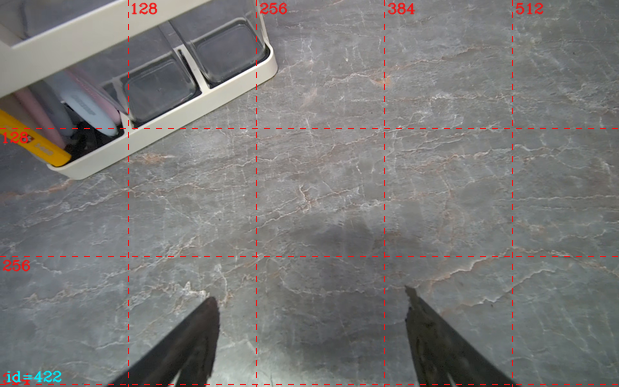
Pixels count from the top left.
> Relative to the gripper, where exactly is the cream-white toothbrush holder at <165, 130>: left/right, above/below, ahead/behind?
Shift 14.6 centimetres to the left, 4.0 centimetres up and 15.2 centimetres forward.
